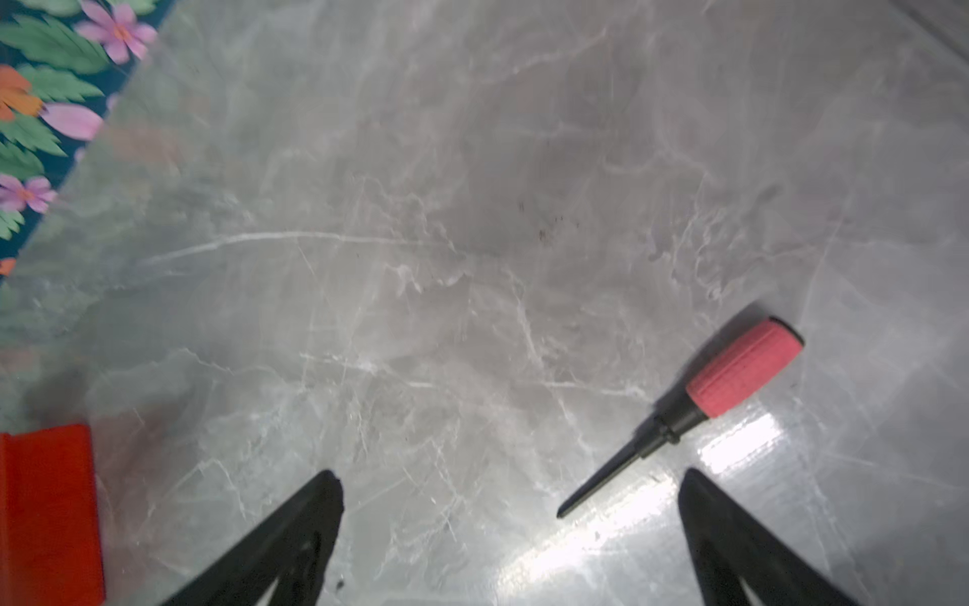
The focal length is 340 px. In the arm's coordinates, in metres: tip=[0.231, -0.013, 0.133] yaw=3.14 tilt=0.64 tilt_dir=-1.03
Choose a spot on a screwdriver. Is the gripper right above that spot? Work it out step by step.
Screwdriver: at (734, 374)
Spot straight below the gripper: (567, 400)
Gap right in the image ≈ 0.082 m
Gap up in the image ≈ 0.021 m
Image right, in the arm's axes = (cos(yaw), sin(yaw)) = (cos(3.14), sin(3.14)) = (-1.000, 0.002)
Image up, in the arm's axes = (-sin(yaw), cos(yaw)) = (-0.002, -1.000)
Move = gap right × image right + gap up × image up = 0.082 × (-1.000, 0.002) + 0.021 × (-0.002, -1.000) = (-0.082, -0.021) m
Target = tip + move = (0.231, -0.013) + (-0.082, -0.021) = (0.149, -0.034) m
Distance to move = √((-0.082)² + (-0.021)²) = 0.085 m
Lined up (within 0.02 m)? 0.085 ≥ 0.02, so no
